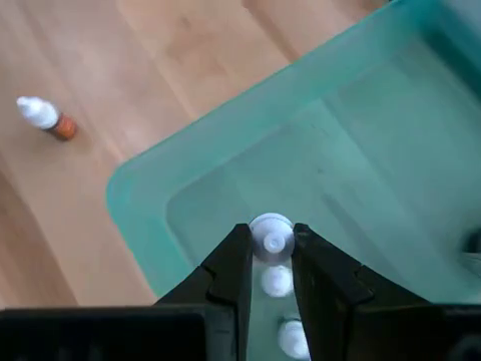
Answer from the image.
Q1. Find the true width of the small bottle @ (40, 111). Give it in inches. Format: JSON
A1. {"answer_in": 0.7}

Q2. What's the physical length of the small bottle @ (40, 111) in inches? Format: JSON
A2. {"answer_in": 1.8}

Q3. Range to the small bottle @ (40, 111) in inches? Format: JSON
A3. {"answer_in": 8.4}

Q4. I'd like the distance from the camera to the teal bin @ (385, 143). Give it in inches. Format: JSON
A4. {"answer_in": 9.2}

